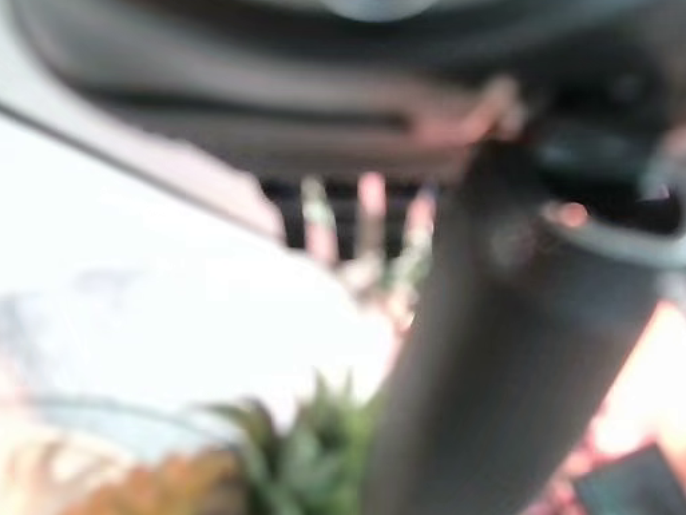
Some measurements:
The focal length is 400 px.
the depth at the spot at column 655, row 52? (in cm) 4.4 centimetres
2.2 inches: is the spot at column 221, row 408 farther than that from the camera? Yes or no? yes
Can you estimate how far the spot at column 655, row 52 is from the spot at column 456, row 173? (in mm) 30 millimetres
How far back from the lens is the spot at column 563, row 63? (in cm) 4.6 centimetres
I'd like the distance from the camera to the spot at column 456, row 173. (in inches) 2.7 inches
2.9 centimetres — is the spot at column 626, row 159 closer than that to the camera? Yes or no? no
